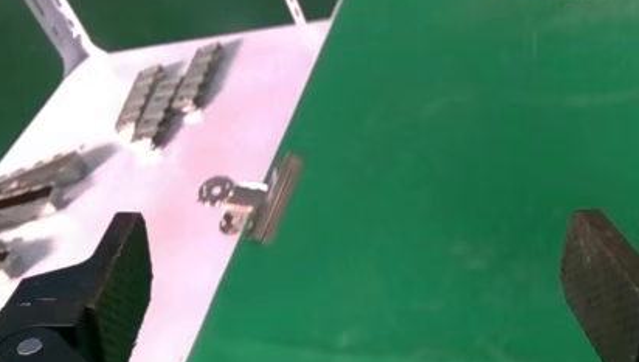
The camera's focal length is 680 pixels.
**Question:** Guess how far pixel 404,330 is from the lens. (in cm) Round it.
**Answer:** Around 34 centimeters

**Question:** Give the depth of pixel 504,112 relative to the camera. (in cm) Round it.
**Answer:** Around 42 centimeters

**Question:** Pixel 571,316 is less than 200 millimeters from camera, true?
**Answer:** No

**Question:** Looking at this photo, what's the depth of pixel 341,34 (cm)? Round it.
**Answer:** Around 54 centimeters

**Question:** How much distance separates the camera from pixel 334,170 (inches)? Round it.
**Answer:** Around 17 inches

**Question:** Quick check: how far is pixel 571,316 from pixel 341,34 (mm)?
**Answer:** Around 309 millimeters

